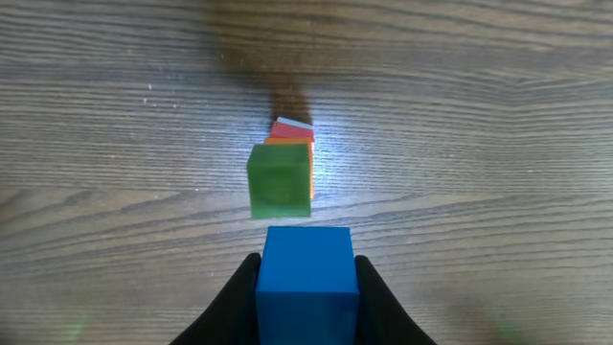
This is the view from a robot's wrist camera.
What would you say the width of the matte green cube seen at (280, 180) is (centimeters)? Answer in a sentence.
Measured across, the matte green cube seen at (280, 180) comes to 2.6 centimeters.
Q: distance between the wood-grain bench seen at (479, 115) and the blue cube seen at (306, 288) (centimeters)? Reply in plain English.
Straight-line distance, the wood-grain bench to the blue cube seen at (306, 288): 20.6 centimeters.
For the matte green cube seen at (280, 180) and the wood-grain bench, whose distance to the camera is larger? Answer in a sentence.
Comparing the matte green cube seen at (280, 180) with the wood-grain bench, the object at greater depth is the wood-grain bench.
